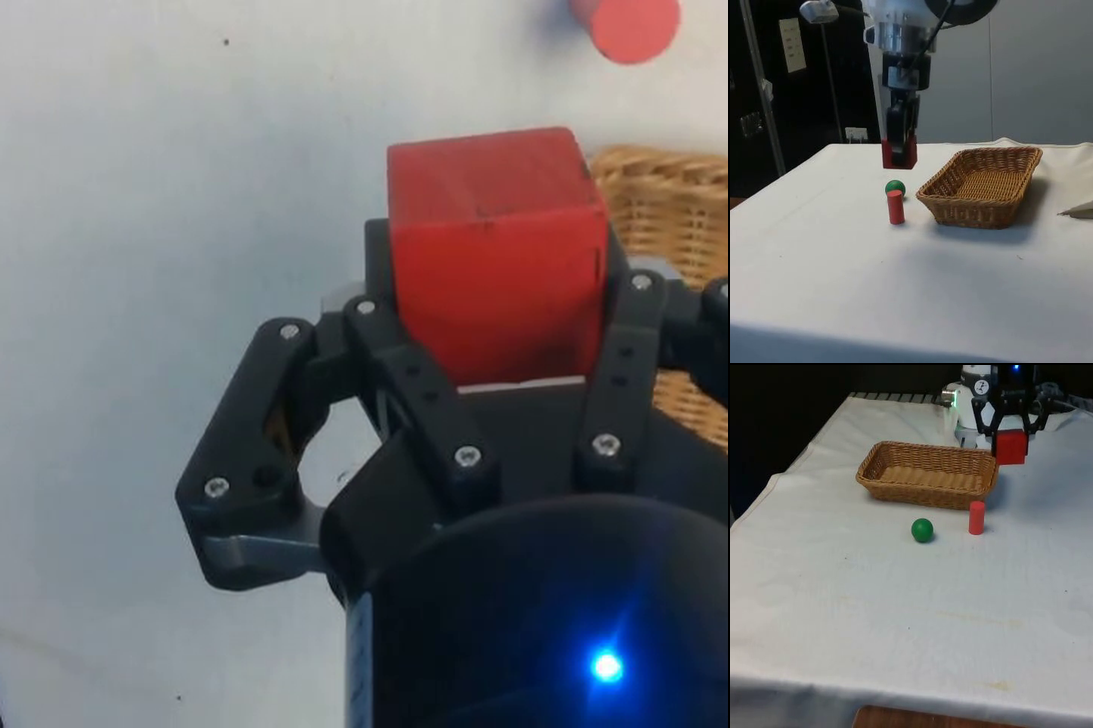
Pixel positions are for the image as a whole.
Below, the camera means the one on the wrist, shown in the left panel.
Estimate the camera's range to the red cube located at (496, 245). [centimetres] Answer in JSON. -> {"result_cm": 17.9}
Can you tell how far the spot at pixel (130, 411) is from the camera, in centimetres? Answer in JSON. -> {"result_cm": 46.7}
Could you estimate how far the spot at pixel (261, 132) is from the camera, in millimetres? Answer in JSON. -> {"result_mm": 387}
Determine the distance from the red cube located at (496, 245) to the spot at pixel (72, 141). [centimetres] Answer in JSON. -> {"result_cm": 27.0}
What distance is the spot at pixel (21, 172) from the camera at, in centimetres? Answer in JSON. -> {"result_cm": 40.2}
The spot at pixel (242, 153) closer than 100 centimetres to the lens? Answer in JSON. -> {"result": true}
